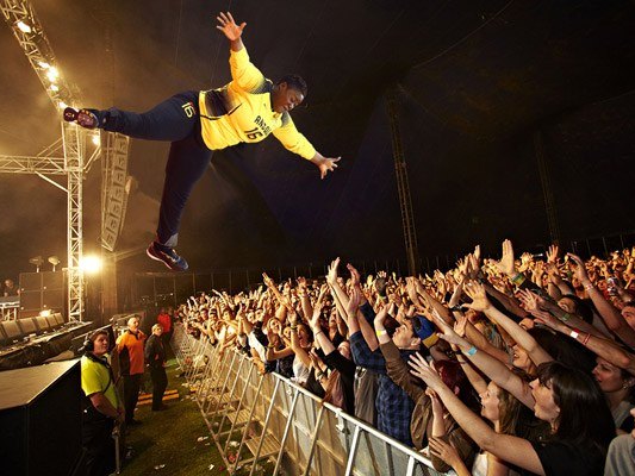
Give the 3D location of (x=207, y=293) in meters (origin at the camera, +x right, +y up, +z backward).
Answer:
(-4.82, -2.44, -15.76)

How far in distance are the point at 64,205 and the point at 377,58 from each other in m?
11.8

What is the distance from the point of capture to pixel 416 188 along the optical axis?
606 inches

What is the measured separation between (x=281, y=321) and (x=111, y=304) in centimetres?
821

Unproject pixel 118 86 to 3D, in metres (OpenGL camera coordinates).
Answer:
(-3.93, 3.00, -7.13)

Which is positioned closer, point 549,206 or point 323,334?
point 323,334

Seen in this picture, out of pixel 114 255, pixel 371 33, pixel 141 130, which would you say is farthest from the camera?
pixel 114 255

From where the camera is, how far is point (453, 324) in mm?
3523

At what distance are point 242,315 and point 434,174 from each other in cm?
1254

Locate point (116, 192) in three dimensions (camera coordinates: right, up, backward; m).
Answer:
(-5.05, 1.15, -9.07)

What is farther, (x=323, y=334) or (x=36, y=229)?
(x=36, y=229)

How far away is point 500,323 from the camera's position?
227 centimetres

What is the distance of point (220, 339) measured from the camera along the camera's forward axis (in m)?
5.94

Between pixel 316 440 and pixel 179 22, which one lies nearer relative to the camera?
pixel 316 440

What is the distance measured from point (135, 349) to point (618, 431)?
6.20 meters

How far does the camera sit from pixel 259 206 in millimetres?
12511

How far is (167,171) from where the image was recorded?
4454 mm

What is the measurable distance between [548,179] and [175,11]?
48.8 ft

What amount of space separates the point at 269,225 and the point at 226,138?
9417 mm

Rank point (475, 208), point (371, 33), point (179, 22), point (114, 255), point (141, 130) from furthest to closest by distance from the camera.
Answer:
point (475, 208) > point (114, 255) > point (371, 33) > point (179, 22) > point (141, 130)

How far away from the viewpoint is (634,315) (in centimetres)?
293

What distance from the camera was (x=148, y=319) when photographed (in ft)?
44.5

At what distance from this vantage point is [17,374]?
48.2 inches
